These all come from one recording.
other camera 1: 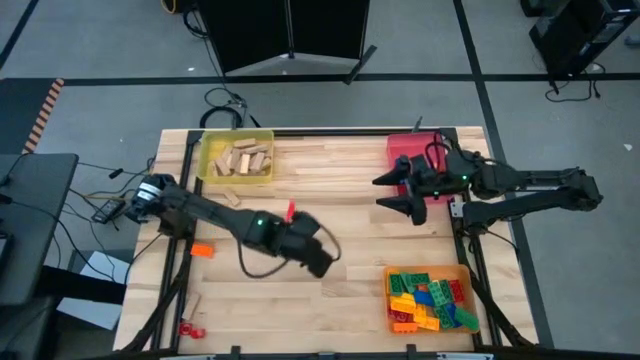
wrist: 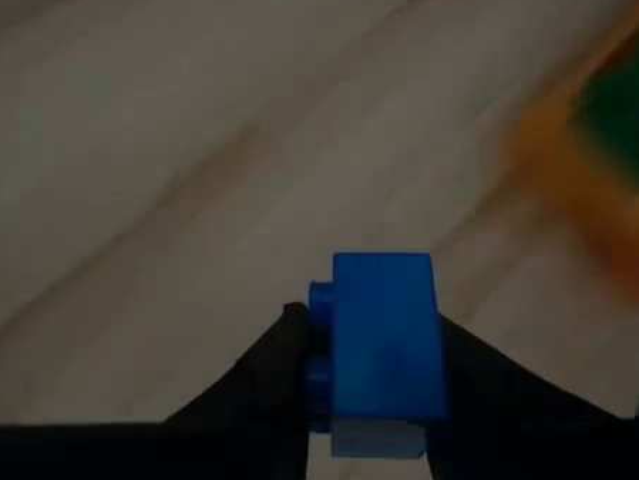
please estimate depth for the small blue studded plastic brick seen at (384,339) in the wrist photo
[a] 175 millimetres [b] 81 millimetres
b
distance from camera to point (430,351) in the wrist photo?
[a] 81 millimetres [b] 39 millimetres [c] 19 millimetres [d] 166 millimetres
a
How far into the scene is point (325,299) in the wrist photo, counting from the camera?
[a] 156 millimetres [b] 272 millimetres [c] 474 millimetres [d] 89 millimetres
d
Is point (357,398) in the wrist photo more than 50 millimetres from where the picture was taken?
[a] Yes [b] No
a
